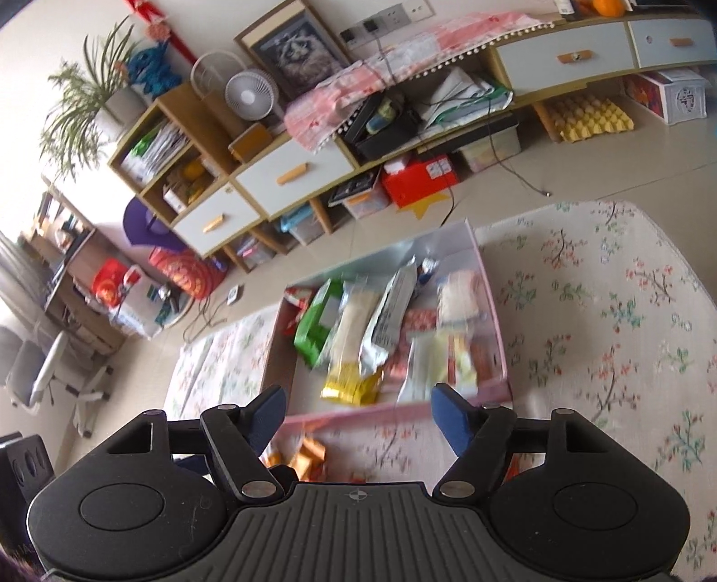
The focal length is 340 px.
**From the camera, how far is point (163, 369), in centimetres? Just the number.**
141.7

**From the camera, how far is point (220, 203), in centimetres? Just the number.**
112.7

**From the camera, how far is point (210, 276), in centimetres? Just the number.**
149.3

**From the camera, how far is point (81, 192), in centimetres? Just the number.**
134.9

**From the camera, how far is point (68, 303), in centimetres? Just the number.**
170.9

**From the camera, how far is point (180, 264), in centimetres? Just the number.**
141.3

